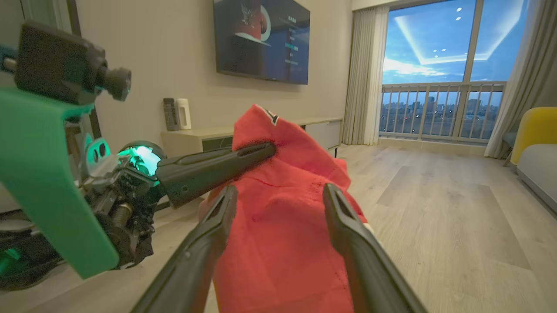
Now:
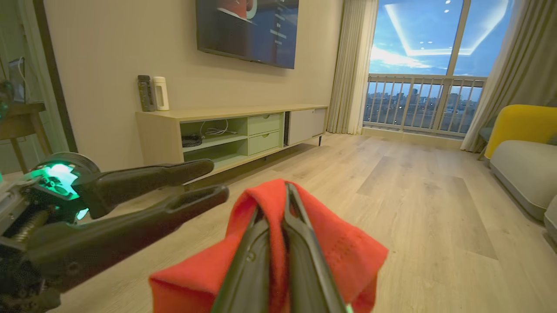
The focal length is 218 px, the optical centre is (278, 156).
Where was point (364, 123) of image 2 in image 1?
[381, 133]
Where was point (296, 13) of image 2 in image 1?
[307, 32]
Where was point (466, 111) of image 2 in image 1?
[487, 117]
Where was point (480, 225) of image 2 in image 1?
[510, 234]
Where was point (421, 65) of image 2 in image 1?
[436, 73]
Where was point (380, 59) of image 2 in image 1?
[393, 70]
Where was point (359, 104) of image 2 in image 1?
[374, 115]
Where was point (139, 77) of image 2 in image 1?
[164, 100]
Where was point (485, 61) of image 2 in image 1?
[503, 65]
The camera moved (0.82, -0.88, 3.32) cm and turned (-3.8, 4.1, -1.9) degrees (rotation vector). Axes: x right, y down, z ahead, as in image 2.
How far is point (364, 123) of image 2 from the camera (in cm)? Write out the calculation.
Match in image 1: (381, 133)
Lens distortion: small
Without the rotation = (381, 133) rotated by (3.8, -4.1, 1.9) degrees = (364, 122)
Parallax in y = 122 - 123 = -1 px, too small to triangulate
Depth by eye ~ 399.3 cm
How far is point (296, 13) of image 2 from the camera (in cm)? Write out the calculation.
Match in image 1: (307, 32)
Lens distortion: small
Without the rotation = (307, 32) rotated by (3.8, -4.1, 1.9) degrees = (297, 14)
Parallax in x = 297 - 296 = 1 px, too small to triangulate
Depth by eye ~ 223.9 cm
